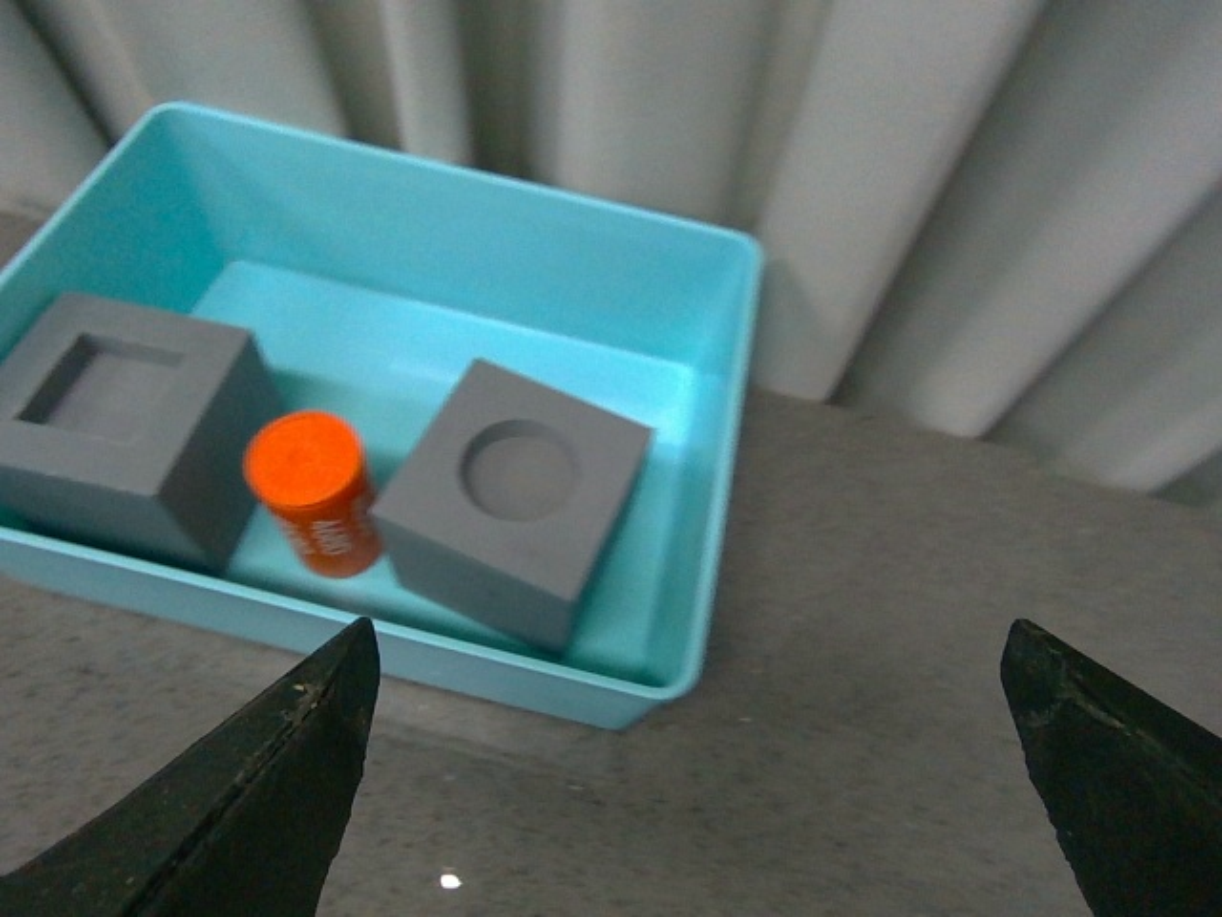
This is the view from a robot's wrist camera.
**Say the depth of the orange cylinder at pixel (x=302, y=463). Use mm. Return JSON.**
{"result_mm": 312}

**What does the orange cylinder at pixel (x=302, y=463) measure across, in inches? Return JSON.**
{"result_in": 1.6}

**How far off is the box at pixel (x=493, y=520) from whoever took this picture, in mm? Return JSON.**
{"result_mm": 308}

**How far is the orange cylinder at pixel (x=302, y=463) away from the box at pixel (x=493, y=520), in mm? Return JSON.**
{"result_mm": 83}

